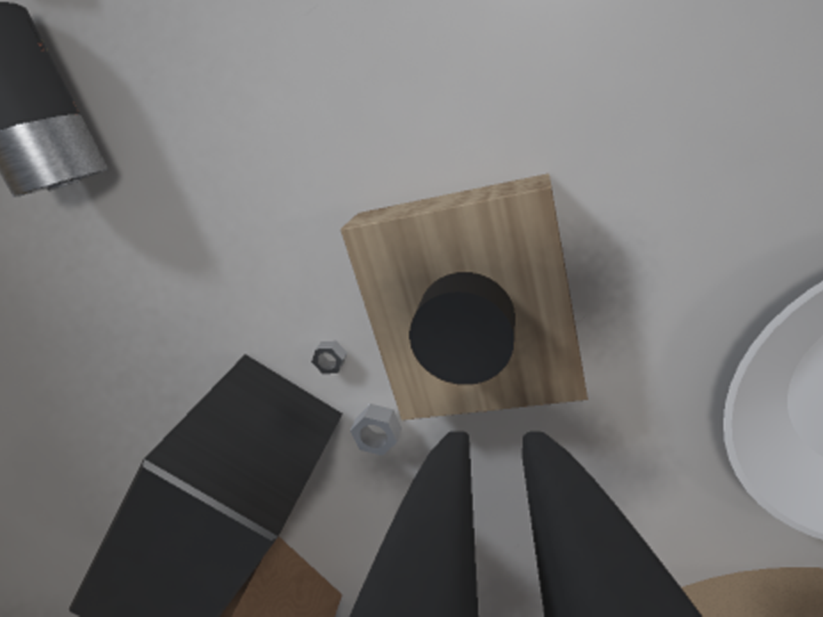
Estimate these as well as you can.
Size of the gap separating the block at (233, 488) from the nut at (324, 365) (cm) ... 2
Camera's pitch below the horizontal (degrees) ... 61
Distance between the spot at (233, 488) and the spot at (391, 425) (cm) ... 7
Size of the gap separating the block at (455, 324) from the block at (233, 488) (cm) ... 4
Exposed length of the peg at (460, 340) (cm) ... 2
